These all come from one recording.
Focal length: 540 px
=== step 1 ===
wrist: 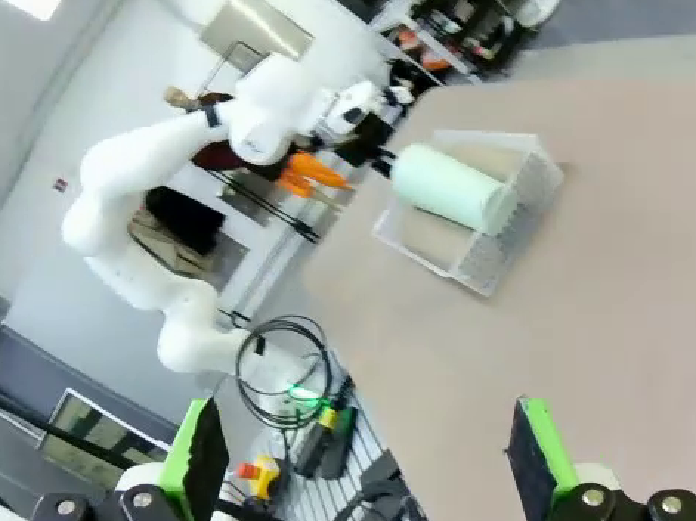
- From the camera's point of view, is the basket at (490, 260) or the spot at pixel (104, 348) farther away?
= spot at pixel (104, 348)
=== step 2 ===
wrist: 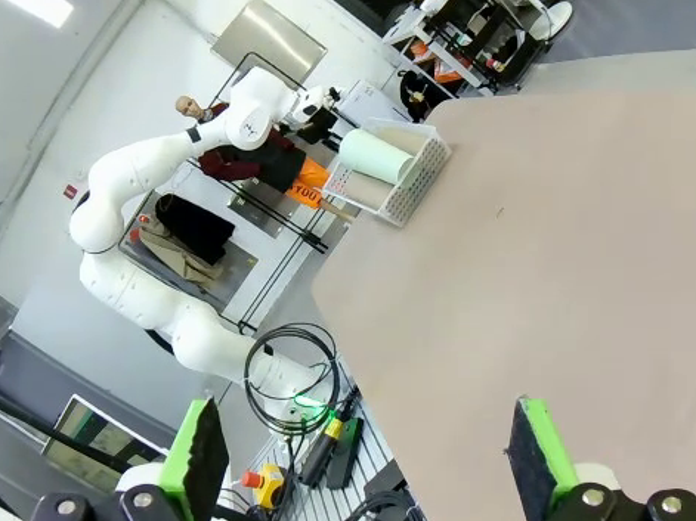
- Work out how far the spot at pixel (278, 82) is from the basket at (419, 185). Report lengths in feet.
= 1.3
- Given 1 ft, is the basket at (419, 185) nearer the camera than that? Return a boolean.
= False
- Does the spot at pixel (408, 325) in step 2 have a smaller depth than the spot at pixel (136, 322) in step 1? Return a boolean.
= True
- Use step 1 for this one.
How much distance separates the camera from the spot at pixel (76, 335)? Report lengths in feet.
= 14.4
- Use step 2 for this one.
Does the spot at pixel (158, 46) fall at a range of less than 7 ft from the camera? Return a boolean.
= False
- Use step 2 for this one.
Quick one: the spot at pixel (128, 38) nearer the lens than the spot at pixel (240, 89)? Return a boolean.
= False
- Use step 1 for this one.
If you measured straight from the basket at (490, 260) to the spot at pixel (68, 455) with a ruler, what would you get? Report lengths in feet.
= 4.4
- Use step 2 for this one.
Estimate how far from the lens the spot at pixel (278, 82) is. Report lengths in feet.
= 3.7
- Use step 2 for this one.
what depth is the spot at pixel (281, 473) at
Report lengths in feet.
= 3.8
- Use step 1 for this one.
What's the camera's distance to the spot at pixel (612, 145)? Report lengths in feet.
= 2.0
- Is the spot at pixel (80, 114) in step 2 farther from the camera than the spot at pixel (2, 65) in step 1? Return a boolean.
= True
